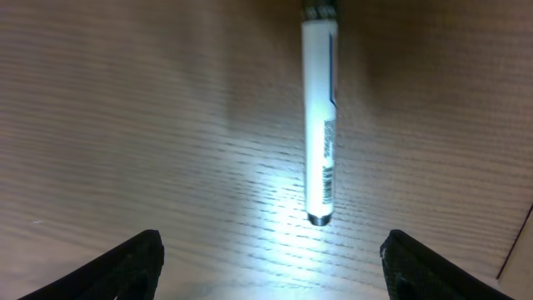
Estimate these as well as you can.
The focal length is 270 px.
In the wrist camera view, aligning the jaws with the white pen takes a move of 2.4 cm to the right and 3.2 cm up.
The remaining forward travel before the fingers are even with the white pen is 4.5 cm.
